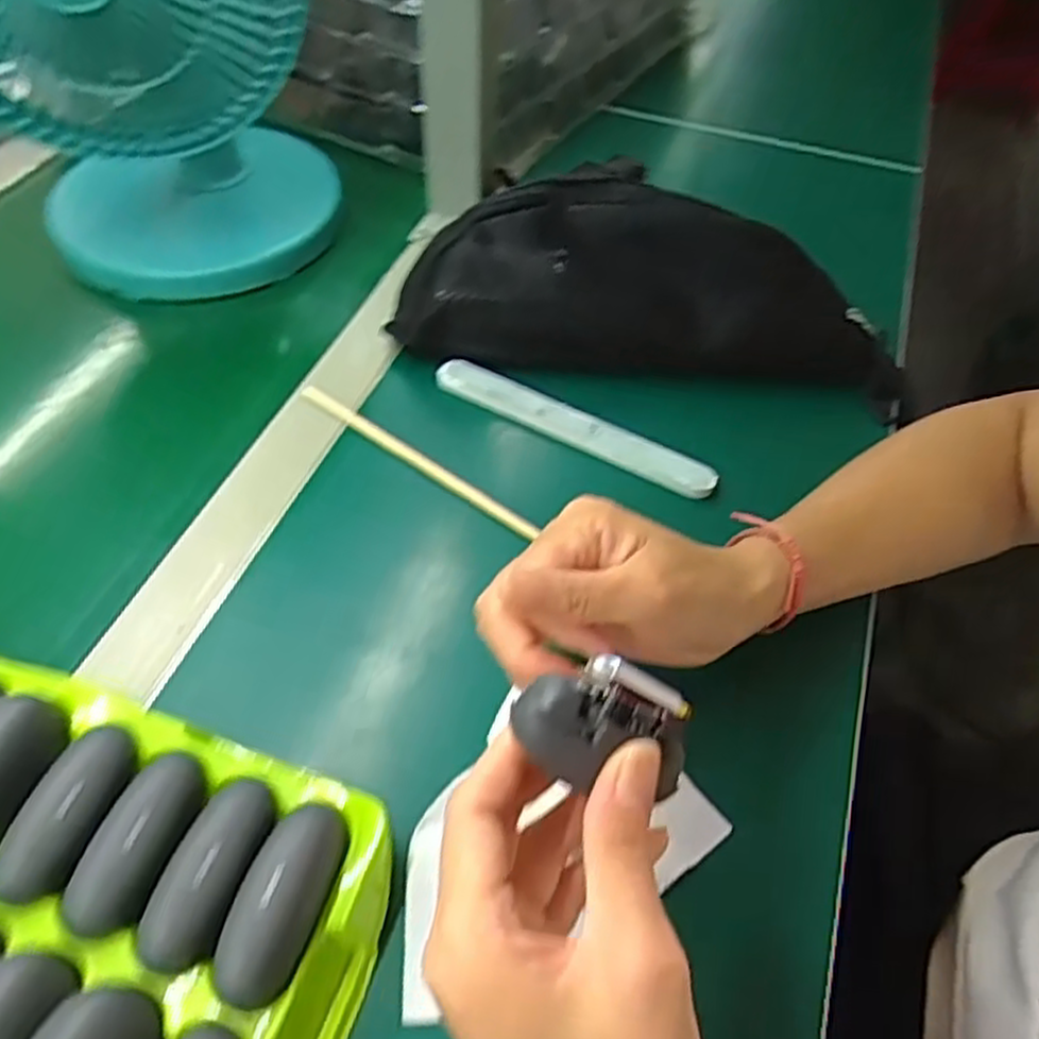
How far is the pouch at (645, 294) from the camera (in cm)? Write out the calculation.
Opposite edges: (385, 326), (905, 398)
True size ≈ 31.3 cm
Apparent size = √((905 - 385)² + (398 - 326)²) = 525 px
Focal length ≈ 830 px
Depth = focal length · true size / apparent size = 830 · 31.3 / 525 = 49.5 cm
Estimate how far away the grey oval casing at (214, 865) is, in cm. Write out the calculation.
Opposite edges: (251, 779), (158, 972)
True size ≈ 7.5 cm
Apparent size = √((251 - 158)² + (972 - 779)²) = 214 px
Depth = focal length · true size / apparent size = 830 · 7.5 / 214 = 29.1 cm
